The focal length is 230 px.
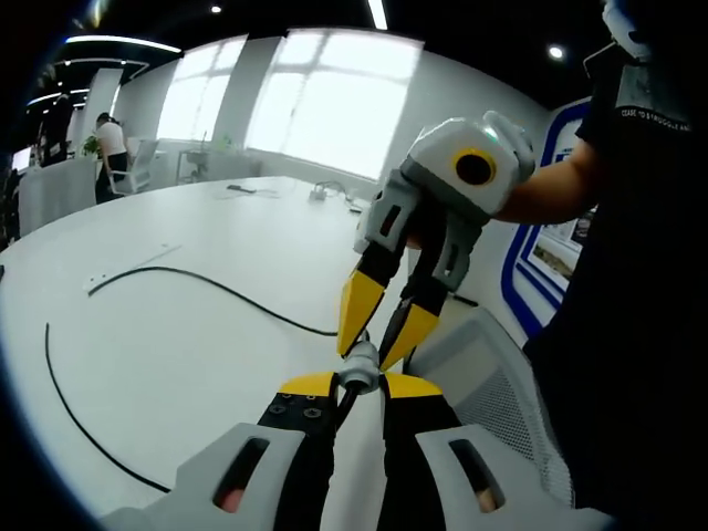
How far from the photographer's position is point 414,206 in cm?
15.8

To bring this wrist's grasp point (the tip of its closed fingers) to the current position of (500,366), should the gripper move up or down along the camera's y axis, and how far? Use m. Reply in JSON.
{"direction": "down", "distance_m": 0.068}

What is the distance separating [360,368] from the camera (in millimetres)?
108

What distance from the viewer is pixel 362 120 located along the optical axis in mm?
2086

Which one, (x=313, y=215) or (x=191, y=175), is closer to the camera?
(x=313, y=215)

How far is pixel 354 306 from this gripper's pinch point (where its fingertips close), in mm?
41

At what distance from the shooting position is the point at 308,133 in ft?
7.456

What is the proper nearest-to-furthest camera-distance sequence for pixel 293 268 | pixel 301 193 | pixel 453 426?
pixel 453 426 < pixel 293 268 < pixel 301 193

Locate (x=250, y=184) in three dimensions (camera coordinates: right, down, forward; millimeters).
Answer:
(-679, -534, 1312)

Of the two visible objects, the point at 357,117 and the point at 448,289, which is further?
the point at 357,117

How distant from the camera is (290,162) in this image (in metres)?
2.424

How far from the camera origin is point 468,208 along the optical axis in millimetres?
154

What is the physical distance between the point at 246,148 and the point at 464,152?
10.364ft

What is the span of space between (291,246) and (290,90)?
2.591 metres

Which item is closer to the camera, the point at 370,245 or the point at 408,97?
the point at 370,245

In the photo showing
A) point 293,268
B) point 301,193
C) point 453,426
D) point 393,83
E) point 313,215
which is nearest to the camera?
point 453,426

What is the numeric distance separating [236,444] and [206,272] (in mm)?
473

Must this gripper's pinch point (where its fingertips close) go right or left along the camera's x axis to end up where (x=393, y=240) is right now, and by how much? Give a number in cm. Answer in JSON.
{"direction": "right", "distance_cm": 2.0}

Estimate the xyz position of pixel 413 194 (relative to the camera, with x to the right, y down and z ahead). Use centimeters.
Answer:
(4.0, -5.3, 16.0)

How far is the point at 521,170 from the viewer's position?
0.130 metres

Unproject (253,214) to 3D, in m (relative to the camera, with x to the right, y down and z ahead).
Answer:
(-0.402, -0.211, 0.832)

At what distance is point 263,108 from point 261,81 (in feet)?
1.458

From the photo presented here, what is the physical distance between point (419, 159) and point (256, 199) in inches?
42.26

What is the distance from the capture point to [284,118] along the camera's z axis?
2.266m

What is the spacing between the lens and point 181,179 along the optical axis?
2443mm

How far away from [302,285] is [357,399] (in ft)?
0.934

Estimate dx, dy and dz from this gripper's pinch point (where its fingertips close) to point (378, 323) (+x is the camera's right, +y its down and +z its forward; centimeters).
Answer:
(4.0, 5.3, 34.7)
